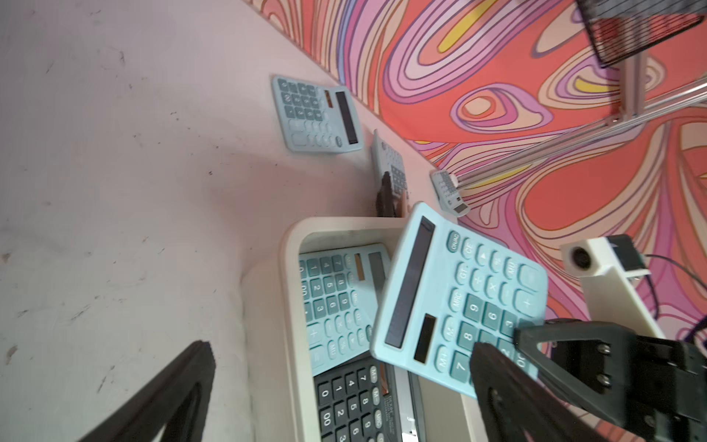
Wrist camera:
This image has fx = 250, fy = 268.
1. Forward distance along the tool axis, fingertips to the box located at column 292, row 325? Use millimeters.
54 mm
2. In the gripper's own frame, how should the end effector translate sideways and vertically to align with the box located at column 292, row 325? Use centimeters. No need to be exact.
left: 4 cm / down: 5 cm
